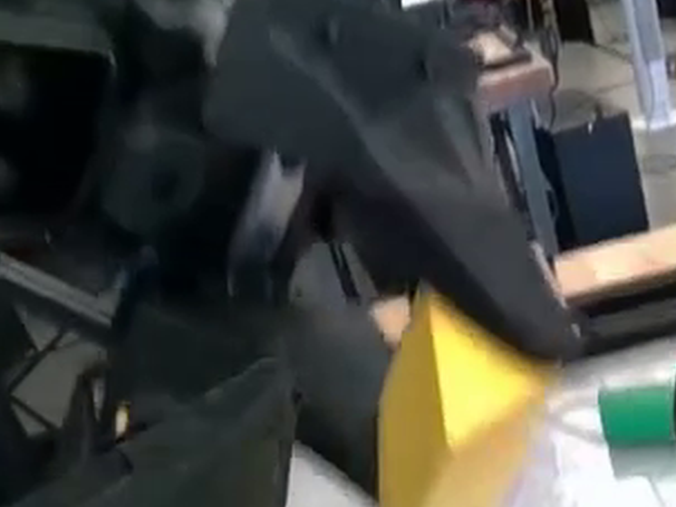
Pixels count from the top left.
1. How long would a straight line from the block seen at column 454, row 425 to the green cylinder seen at column 643, row 412 be? Use cm. Tell me briefly.
Around 33 cm.
2. the camera and the spot at pixel column 317, row 376 more than 9.6 cm apart?
yes
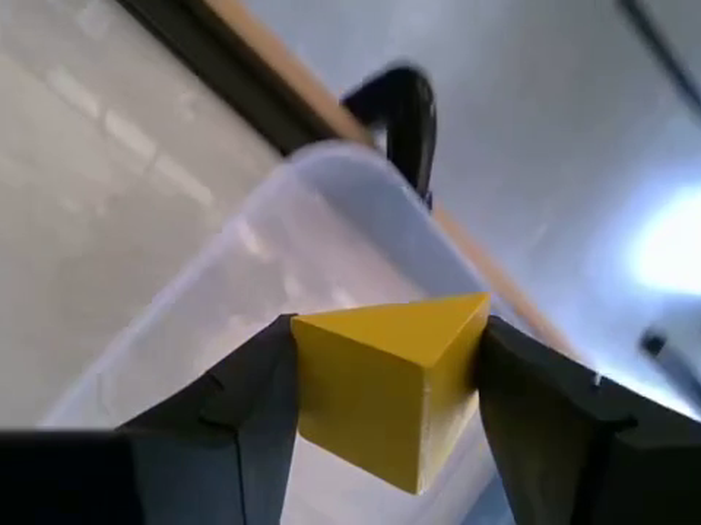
3. How long would a straight line from the spot at pixel column 102, row 99 to the spot at pixel column 206, row 137 be? Use cm. Tell me briefly.
Around 4 cm.
4. the camera and the spot at pixel column 102, row 99 more than 40 cm apart?
no
